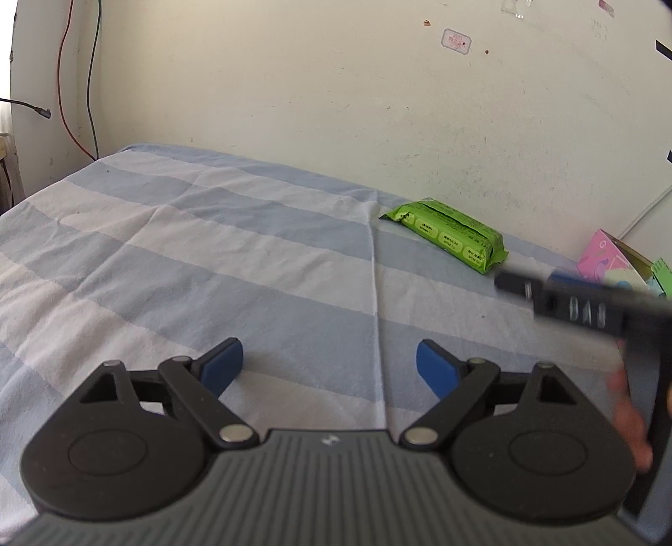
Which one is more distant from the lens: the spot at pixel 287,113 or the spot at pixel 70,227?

That would be the spot at pixel 287,113.

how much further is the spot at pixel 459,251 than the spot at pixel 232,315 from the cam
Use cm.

That's about 10 centimeters.

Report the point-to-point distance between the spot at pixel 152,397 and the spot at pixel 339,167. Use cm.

About 34 centimeters apart.

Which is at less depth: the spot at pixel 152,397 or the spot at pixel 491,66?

I'd say the spot at pixel 152,397.

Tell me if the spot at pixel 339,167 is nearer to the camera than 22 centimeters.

Nope.

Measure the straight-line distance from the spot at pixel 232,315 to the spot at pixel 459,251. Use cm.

Around 20 centimeters, point to point.

